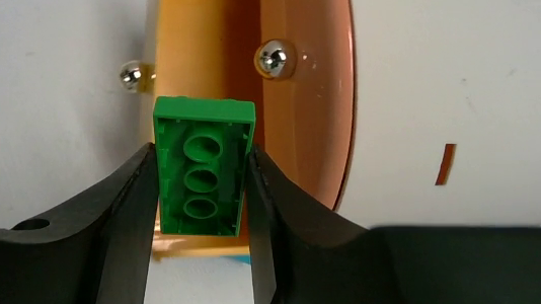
Judging by the image, which way, down or up, should the green lego @ (203, 136) go to reach the small shiny knob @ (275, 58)? -> Up.
Is the small shiny knob under 5.2 centimetres across? -> Yes.
Relative to the small shiny knob, is the green lego @ (203, 136) farther from or closer to the camera? -> Closer.
